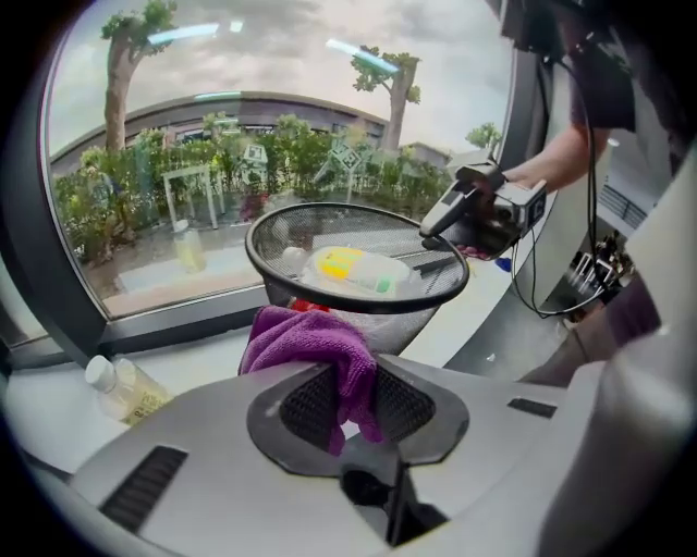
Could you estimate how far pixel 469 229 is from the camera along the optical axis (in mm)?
195

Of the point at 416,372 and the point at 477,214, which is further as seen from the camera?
the point at 477,214

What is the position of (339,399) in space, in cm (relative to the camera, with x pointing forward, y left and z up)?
(9.2, 0.8, -8.0)

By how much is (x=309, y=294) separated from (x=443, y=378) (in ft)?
0.296

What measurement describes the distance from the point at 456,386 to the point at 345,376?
61 mm

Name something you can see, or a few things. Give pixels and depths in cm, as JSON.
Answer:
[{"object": "purple cloth", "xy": [317, 342], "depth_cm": 9.1}]

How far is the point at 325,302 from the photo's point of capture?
104 millimetres

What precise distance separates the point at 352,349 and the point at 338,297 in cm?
3.3

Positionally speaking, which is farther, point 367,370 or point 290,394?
point 367,370

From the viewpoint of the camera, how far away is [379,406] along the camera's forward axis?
8.7 cm

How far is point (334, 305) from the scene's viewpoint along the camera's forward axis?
10.4 centimetres

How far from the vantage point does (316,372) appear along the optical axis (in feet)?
0.255

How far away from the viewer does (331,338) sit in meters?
0.092

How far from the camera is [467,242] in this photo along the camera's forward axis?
195mm

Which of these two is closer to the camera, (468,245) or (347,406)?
(347,406)

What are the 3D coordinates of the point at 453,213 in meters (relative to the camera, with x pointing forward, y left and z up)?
(0.184, -0.132, 0.081)

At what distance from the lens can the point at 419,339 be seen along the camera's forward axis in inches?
14.04

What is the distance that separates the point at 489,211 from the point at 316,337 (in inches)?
10.13
